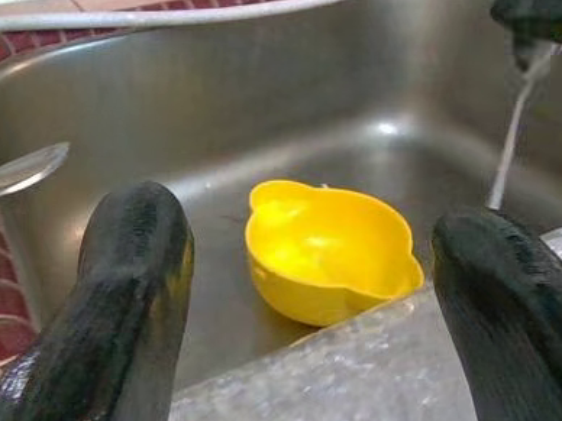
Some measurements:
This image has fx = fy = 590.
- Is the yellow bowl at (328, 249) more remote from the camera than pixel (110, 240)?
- Yes
